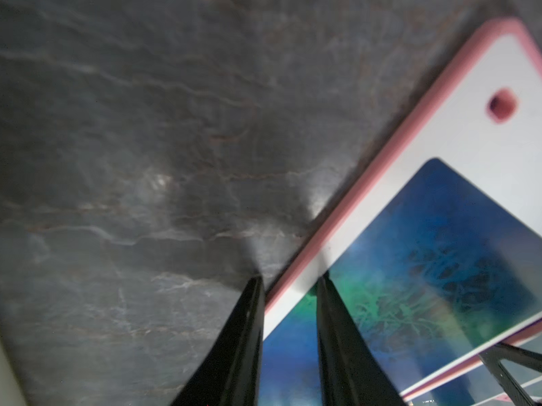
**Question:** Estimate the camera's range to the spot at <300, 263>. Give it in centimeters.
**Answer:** Close to 8.6 centimeters.

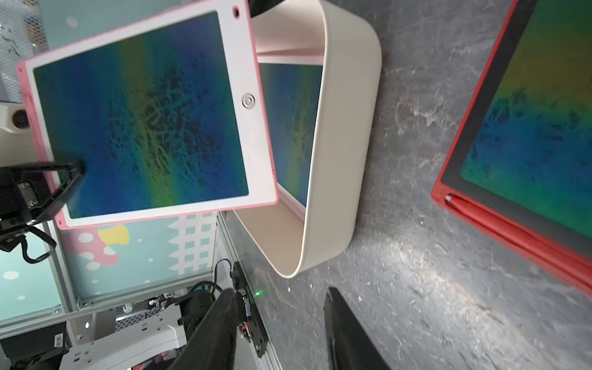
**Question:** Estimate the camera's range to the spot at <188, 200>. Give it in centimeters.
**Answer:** Close to 25.7 centimeters.

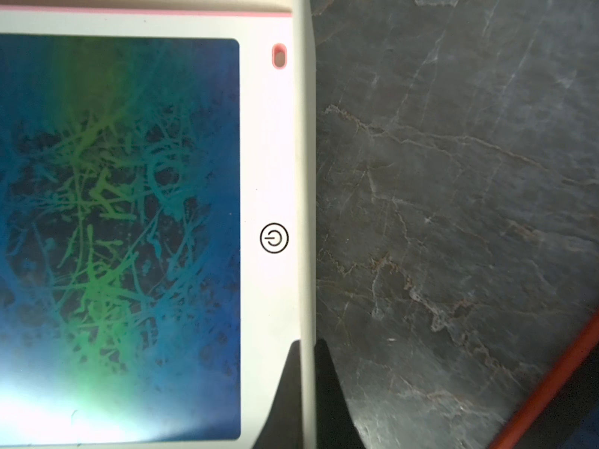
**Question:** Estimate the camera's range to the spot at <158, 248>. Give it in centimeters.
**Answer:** Close to 11.0 centimeters.

